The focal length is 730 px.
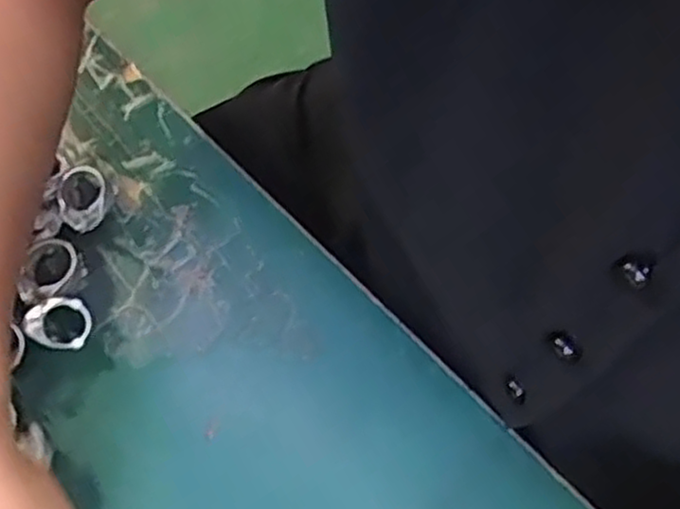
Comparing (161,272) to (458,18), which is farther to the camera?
(161,272)

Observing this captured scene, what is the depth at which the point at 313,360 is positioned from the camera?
33.3 cm

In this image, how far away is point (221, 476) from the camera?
32.1 centimetres

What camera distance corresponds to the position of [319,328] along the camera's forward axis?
0.34 metres

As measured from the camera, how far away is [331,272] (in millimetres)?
343

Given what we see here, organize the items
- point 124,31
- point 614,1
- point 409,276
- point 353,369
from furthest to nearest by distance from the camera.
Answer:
1. point 124,31
2. point 353,369
3. point 409,276
4. point 614,1

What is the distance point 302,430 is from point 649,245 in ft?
0.58

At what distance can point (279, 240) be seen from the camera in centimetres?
34.8

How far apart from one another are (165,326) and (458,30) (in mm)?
196

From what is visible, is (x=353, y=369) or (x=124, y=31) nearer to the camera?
(x=353, y=369)

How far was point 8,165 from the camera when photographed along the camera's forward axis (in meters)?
0.25

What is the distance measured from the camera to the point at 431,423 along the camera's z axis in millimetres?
325

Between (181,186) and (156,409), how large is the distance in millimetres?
108

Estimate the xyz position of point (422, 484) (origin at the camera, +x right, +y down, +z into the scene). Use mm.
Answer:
(36, 102, 320)

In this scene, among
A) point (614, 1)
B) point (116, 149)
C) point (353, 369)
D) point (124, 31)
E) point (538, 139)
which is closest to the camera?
point (614, 1)

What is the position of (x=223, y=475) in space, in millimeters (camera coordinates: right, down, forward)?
(-51, 98, 321)

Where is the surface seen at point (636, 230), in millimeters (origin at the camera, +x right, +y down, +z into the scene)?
(85, -7, 209)

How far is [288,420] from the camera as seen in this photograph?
0.33 m

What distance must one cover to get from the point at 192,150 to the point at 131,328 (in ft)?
0.30

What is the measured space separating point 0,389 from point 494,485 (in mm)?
202

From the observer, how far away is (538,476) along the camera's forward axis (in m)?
0.31

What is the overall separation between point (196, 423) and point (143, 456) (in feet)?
0.09
